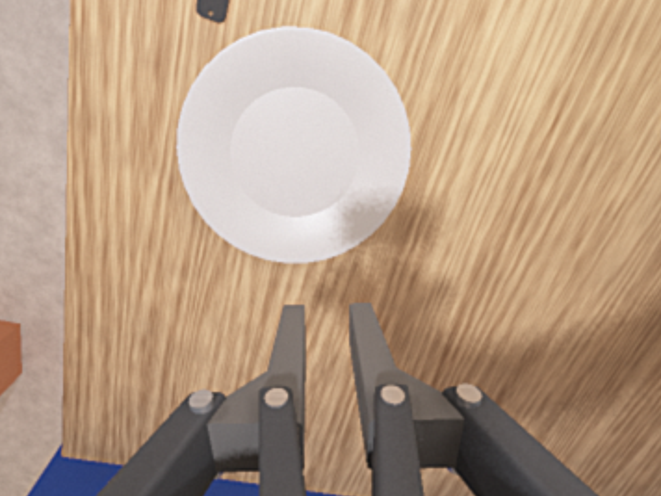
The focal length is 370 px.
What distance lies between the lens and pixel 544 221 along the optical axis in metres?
0.440

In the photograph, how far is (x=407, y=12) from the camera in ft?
1.109

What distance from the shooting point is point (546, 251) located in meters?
0.457

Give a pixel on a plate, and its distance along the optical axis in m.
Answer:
[294,145], 0.375 m

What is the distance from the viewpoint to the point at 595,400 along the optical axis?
566mm

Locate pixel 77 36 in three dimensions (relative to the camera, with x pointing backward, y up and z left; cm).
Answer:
(-32.0, 19.8, 23.7)

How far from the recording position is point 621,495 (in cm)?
66.2

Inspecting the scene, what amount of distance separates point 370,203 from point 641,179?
30.8 centimetres

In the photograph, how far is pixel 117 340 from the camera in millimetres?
459

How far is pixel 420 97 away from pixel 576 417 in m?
0.527

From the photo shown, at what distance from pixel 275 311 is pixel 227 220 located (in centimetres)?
13.6

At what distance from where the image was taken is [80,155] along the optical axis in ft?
1.191

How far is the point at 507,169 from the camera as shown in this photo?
410 millimetres

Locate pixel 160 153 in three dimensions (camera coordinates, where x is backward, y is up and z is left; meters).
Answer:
(-0.370, 0.100, 0.179)
